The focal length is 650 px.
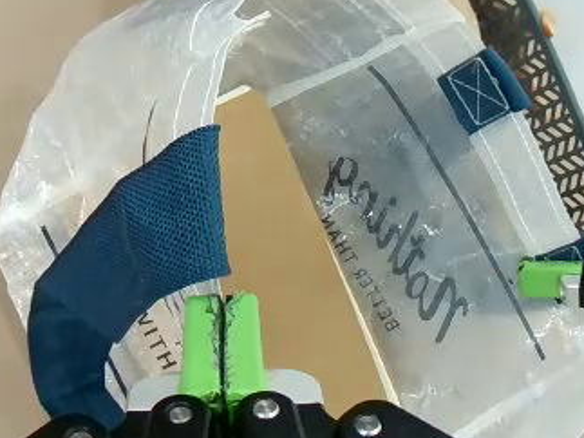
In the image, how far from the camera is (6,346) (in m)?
0.361

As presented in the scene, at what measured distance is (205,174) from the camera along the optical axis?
0.136 m

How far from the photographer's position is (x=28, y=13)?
1.400 ft

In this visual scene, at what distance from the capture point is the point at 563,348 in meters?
0.326

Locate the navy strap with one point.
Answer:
[132,250]

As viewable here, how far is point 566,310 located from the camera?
1.056 feet

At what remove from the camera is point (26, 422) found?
354 millimetres

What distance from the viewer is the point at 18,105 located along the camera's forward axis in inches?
16.02

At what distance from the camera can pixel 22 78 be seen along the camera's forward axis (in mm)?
412
